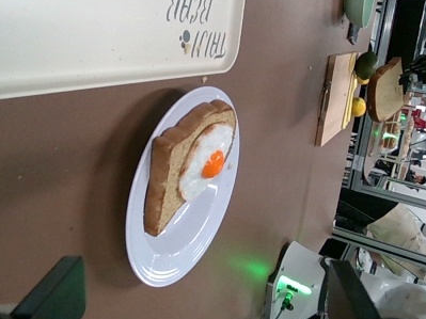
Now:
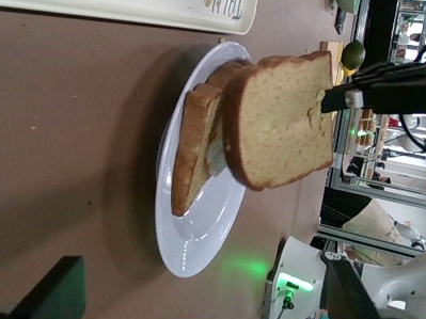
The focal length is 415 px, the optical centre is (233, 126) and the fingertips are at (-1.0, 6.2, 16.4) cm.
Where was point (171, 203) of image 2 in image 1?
[144, 226]
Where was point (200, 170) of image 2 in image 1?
[173, 197]
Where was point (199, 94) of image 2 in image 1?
[164, 140]
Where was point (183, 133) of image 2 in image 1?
[152, 171]
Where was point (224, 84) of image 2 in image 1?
[192, 128]
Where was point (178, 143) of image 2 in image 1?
[149, 178]
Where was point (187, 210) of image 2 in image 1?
[162, 230]
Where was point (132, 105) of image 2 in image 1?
[111, 146]
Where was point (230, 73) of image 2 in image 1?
[199, 116]
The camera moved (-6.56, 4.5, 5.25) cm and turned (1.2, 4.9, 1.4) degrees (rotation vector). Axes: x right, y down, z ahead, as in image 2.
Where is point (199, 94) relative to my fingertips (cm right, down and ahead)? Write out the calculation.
Match in image 1: (164, 140)
Lens distortion: small
With the camera's turn undone = (164, 140) rotated by (-1.2, -4.9, -1.4) degrees = (127, 151)
Shift in x = 127 − 199 = -72 px
Pixels from centre = 127 − 233 = -106 px
Depth = (focal length × move right − pixels from centre × move ahead) / shift = (415 × (-6.56) − (-106) × 5.25) / (-72) = (-2722.4 − (-556.5)) / (-72) = -2165.9 / (-72) = 30.1 cm
Right of the camera = (x − centre x) × depth / focal length = (199 − 233) × 30.1 / 415 = -2.5 cm
Down from the camera = (y − centre y) × depth / focal length = (94 − 126) × 30.1 / 415 = -2.3 cm
Offset = (right, down, depth) − fingertips = (-2.5, -2.3, 30.1) − (-1.0, 6.2, 16.4) = (-1.5, -8.5, 13.7) cm
Between the fingers? no
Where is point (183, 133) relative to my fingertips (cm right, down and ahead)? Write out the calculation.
Match in image 1: (152, 171)
Lens distortion: small
With the camera's turn undone = (152, 171) rotated by (-1.2, -4.9, -1.4) degrees = (115, 183)
Shift in x = 115 − 183 = -68 px
Pixels from centre = 115 − 233 = -118 px
Depth = (focal length × move right − pixels from centre × move ahead) / shift = (415 × (-6.56) − (-118) × 5.25) / (-68) = (-2722.4 − (-619.5)) / (-68) = -2102.9 / (-68) = 30.9 cm
Right of the camera = (x − centre x) × depth / focal length = (183 − 233) × 30.9 / 415 = -3.7 cm
Down from the camera = (y − centre y) × depth / focal length = (133 − 126) × 30.9 / 415 = 0.5 cm
Offset = (right, down, depth) − fingertips = (-3.7, 0.5, 30.9) − (-1.0, 6.2, 16.4) = (-2.7, -5.7, 14.5) cm
Between the fingers? no
